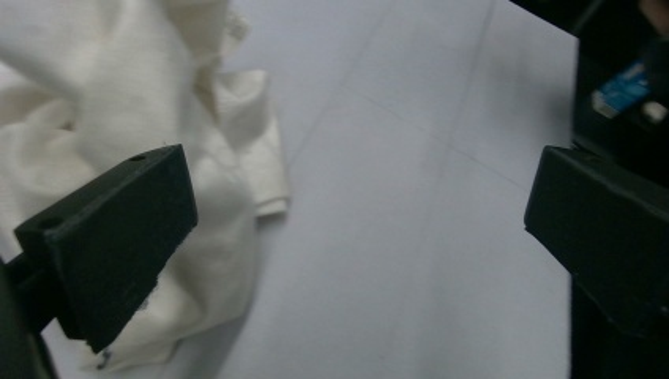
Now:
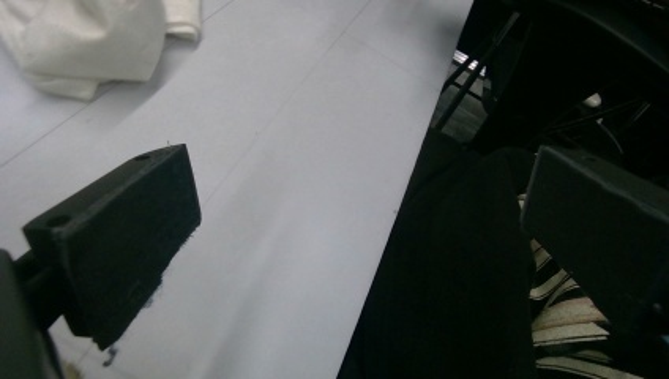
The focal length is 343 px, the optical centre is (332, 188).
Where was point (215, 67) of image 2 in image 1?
[313, 250]
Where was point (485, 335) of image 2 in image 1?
out of view
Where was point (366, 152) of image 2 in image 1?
[512, 349]
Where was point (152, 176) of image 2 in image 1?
on the gripper
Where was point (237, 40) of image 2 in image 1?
[332, 194]
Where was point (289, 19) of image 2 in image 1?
[385, 141]
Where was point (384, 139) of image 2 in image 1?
[527, 320]
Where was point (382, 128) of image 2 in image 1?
[521, 301]
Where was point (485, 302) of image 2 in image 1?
out of view
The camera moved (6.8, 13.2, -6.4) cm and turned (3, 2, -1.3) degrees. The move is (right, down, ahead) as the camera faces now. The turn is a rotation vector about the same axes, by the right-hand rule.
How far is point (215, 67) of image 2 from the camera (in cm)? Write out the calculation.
In image 1: (313, 250)
Lens distortion: small
Without the rotation = (313, 250) rotated by (-3, -2, 1.3) degrees = (299, 268)
Shift in y = 268 - 67 = 201 px
Pixels from centre = 268 - 188 = 80 px
Depth = (focal length × move down - pixels from centre × move ahead) / shift = (343 × 13.2 - 80 × (-6.4)) / 201 = (4527.6 - (-512)) / 201 = 5039.6 / 201 = 25.1 cm
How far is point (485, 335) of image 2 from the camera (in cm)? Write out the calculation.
In image 1: out of view, so can't triangulate
Depth by eye ≈ 19.9 cm
